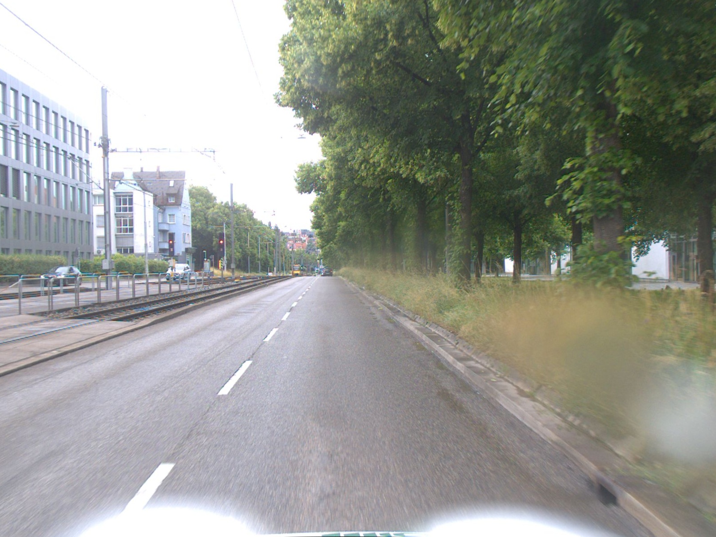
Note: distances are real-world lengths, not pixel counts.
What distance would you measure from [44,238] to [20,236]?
508cm

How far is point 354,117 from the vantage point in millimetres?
20460

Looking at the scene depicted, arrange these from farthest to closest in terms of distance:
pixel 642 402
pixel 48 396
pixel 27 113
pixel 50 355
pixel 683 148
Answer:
pixel 27 113 → pixel 683 148 → pixel 50 355 → pixel 48 396 → pixel 642 402

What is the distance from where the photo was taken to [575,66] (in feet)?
27.8

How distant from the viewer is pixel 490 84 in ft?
27.5

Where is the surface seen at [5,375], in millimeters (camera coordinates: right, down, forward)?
(-4743, 1375, 9627)

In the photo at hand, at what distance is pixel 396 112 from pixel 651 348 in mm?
13810

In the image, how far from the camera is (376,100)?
20071mm

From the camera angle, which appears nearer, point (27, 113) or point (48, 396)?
point (48, 396)

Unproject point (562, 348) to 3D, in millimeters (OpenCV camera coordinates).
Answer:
(1976, 734, 7020)

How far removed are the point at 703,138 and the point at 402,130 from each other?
7131 millimetres

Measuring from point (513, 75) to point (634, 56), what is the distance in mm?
2265

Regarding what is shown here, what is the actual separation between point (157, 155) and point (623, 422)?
3697cm

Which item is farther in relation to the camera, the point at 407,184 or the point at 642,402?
the point at 407,184

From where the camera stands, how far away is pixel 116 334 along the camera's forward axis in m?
15.1

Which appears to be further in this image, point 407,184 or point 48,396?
point 407,184

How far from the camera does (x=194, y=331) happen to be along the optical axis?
54.5ft

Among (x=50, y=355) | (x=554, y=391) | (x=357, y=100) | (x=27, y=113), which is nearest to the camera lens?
(x=554, y=391)

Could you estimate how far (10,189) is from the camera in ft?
212

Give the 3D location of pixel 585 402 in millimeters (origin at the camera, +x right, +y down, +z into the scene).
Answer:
(1840, 1031, 5905)

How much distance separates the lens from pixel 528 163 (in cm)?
2508

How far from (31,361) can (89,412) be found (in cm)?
425

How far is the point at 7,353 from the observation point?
37.5ft
